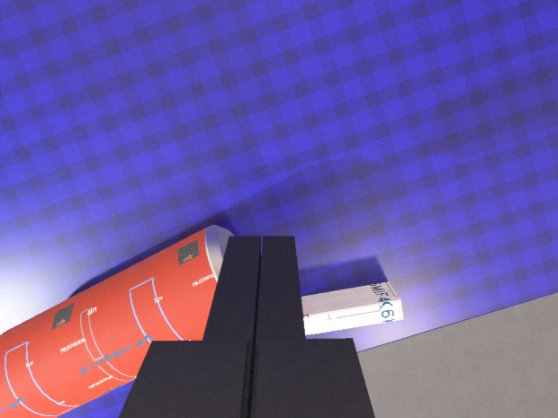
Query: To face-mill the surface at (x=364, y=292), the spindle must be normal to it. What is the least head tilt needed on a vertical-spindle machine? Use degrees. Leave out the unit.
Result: 90
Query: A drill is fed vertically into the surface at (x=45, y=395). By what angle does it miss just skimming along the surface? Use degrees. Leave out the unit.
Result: 78
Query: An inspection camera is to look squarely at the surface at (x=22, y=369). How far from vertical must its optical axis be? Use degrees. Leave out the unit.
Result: 22
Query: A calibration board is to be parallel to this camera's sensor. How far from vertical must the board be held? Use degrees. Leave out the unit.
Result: 79
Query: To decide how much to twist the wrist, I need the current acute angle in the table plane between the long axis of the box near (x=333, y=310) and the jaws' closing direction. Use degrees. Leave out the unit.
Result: 11
